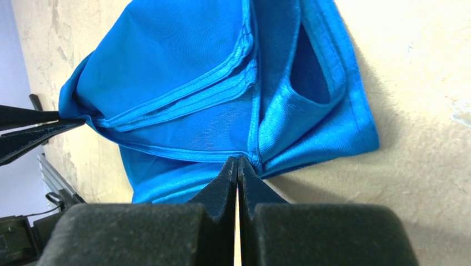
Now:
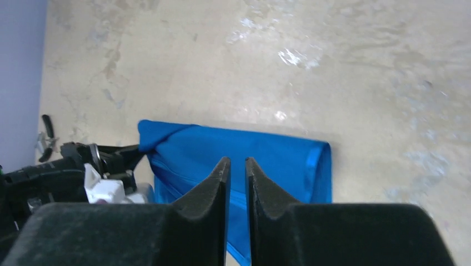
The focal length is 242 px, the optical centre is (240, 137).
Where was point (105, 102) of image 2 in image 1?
[63, 64]
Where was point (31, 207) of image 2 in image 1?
out of view
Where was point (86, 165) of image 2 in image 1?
moved
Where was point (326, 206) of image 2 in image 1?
on the gripper
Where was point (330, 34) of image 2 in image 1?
out of view
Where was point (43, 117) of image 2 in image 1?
[31, 96]
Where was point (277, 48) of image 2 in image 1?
out of view
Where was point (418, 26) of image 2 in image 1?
out of view
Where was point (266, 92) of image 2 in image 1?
out of view
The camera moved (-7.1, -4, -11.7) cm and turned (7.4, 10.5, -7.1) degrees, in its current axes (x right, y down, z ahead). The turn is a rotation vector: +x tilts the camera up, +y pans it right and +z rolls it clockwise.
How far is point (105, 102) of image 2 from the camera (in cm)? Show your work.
In image 1: (63, 64)
Lens distortion: small
With the camera's turn undone = (63, 64) rotated by (-7.4, -10.5, 7.1) degrees = (4, 61)
Parallax in x = 4 − 105 = -101 px
Pixels from centre = 4 − 240 = -236 px
Depth = (focal length × move right − pixels from centre × move ahead) / parallax = (242 × (-7.1) − (-236) × (-11.7)) / (-101) = (-1718.2 − 2761.2) / (-101) = -4479.4 / (-101) = 44.4 cm
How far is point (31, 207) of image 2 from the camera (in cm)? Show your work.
In image 1: out of view, so can't triangulate
Estimated depth ≈ 21.0 cm
